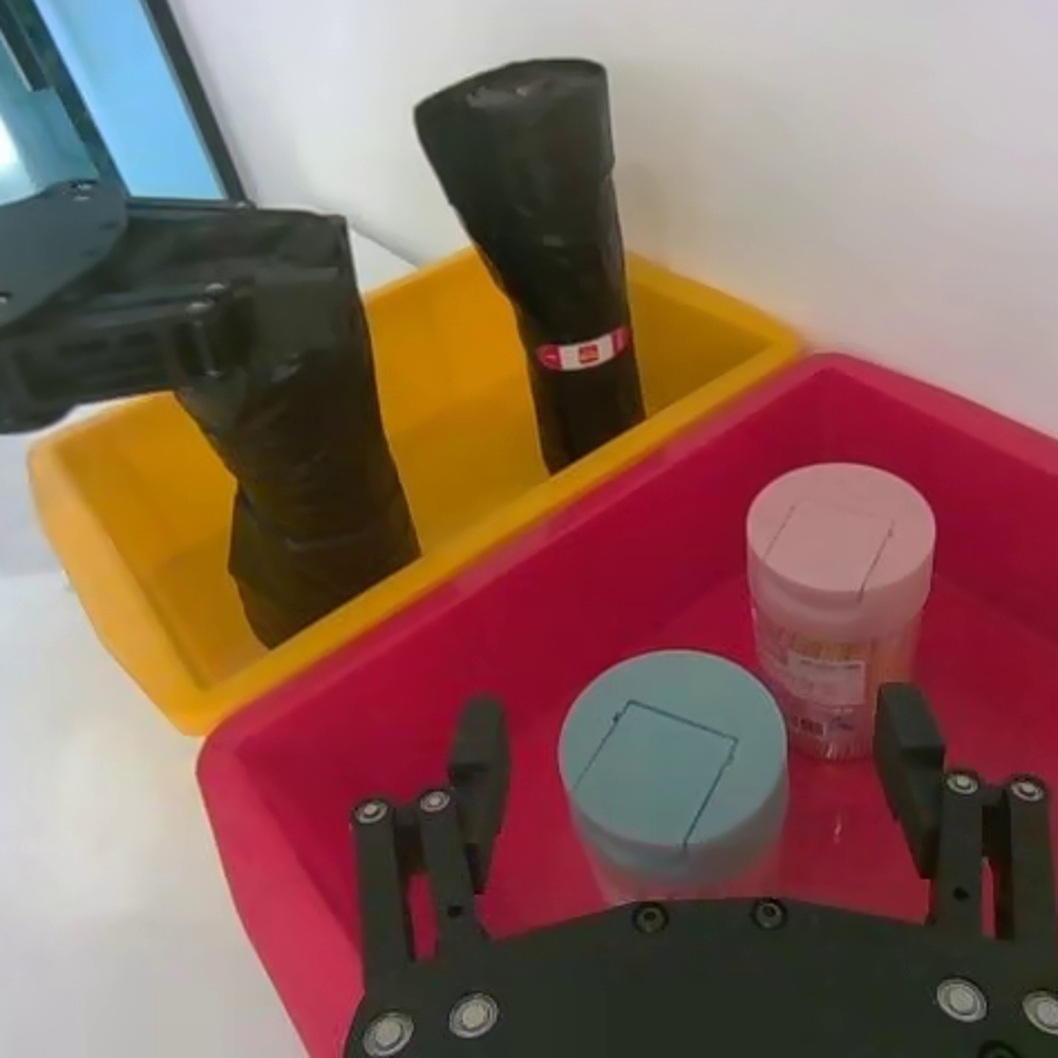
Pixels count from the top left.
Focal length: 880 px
Physically, the pink-lidded jar is about 9cm in length.
The real-world width of the pink-lidded jar is close to 4cm.
